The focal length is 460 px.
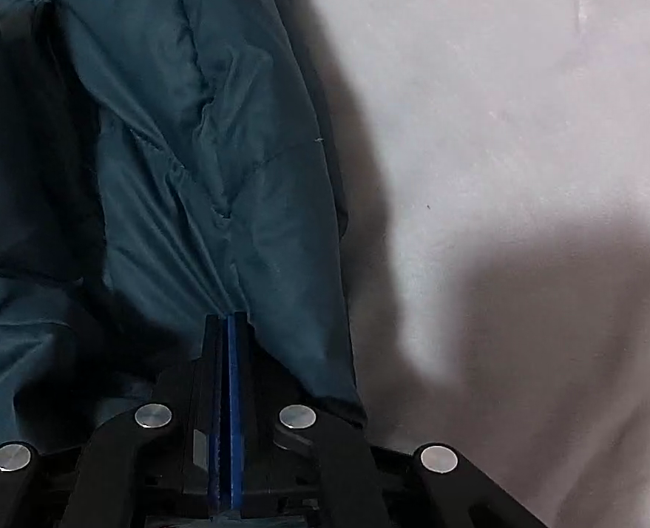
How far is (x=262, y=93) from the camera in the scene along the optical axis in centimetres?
10.6

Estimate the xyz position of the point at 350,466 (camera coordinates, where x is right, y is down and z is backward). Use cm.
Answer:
(0.5, 3.3, -6.8)

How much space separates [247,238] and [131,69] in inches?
2.84

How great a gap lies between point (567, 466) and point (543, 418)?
0.056ft

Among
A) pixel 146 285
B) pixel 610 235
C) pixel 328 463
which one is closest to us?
pixel 328 463

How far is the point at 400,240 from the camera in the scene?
0.136 m

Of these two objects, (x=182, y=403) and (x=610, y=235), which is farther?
(x=610, y=235)

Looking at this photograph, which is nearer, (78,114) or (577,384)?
(577,384)

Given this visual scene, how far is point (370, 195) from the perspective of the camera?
0.142 meters

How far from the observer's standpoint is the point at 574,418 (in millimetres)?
107

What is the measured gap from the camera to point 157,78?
0.117 m

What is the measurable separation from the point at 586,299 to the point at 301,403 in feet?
0.267

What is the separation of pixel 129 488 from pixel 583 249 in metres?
0.120

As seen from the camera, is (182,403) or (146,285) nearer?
(182,403)

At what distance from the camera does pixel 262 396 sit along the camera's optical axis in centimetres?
8.9

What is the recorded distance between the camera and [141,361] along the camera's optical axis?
0.130 meters

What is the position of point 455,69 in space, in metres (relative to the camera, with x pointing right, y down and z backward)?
(0.045, -0.061, -0.132)

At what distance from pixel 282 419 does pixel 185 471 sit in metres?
0.020

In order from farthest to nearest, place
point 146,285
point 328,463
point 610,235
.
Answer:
point 146,285 > point 610,235 > point 328,463

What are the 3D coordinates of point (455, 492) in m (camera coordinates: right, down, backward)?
(0.022, 0.036, -0.063)

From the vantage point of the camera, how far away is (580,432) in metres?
0.106

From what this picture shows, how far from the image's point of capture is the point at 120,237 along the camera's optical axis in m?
0.134

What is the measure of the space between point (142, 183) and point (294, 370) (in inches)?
3.18
